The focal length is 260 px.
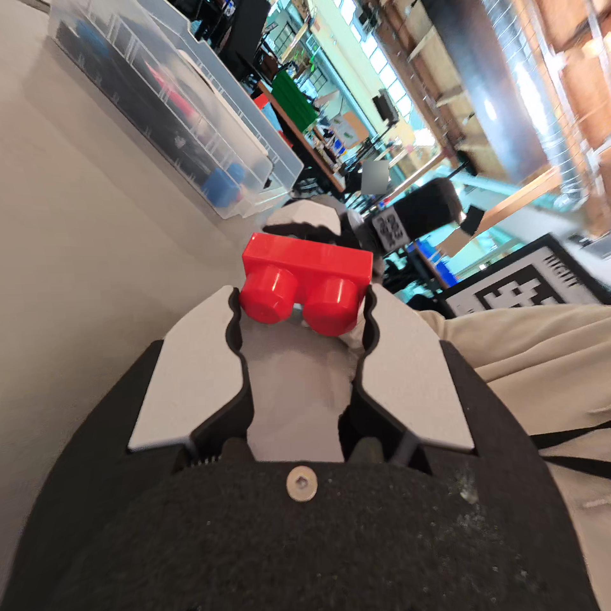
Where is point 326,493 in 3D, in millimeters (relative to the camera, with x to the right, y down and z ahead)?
(4, 35, 48)

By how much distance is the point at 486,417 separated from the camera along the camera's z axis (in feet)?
0.21

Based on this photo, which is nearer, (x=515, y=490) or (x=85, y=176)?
(x=515, y=490)

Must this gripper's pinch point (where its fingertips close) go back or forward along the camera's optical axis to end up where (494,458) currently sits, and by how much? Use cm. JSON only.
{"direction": "back", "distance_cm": 8.7}

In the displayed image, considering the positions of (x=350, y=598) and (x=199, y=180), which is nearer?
(x=350, y=598)

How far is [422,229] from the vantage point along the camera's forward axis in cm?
23.9

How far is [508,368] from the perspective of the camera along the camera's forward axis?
36.9 cm

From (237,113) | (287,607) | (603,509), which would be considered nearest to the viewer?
(287,607)

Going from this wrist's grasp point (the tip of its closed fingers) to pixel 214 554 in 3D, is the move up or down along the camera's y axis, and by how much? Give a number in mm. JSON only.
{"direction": "down", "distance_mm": 49}

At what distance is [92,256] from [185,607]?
21.4 cm

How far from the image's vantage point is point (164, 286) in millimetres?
215

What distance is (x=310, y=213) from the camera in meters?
0.19

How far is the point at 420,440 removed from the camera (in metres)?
0.06

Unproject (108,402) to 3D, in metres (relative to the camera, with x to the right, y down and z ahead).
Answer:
(-0.052, 0.026, 0.068)

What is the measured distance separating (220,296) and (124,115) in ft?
1.15

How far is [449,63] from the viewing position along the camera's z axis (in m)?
4.54

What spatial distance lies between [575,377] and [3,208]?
1.891 ft

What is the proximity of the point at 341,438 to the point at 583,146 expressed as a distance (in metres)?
4.76

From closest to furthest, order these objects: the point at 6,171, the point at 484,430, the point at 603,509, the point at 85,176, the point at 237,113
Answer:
the point at 484,430 → the point at 6,171 → the point at 85,176 → the point at 603,509 → the point at 237,113

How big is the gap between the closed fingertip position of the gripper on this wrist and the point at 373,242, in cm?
15.6

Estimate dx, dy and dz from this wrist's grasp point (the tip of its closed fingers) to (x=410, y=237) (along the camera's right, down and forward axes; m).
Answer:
(0.103, -0.056, 0.106)

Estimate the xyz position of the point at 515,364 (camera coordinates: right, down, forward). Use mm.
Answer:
(301, 84, 367)

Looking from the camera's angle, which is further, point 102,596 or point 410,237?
point 410,237

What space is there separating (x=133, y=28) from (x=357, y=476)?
0.42m

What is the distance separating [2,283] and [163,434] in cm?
15.4

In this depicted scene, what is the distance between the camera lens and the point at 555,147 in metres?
3.00

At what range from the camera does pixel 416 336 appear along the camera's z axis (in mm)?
91
